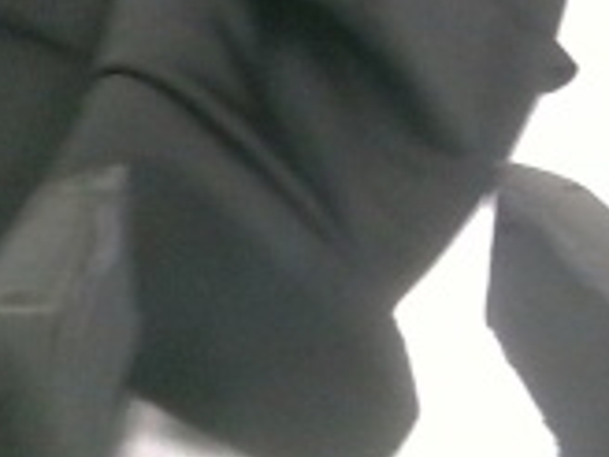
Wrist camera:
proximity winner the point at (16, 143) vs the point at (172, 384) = the point at (172, 384)
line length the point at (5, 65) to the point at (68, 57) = 1.2 centimeters
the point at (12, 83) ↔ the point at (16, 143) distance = 1.4 centimeters
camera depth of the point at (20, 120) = 14.7 centimeters
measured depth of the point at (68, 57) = 15.5 centimeters
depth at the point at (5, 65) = 15.2 centimeters
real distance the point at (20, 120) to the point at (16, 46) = 1.8 centimeters
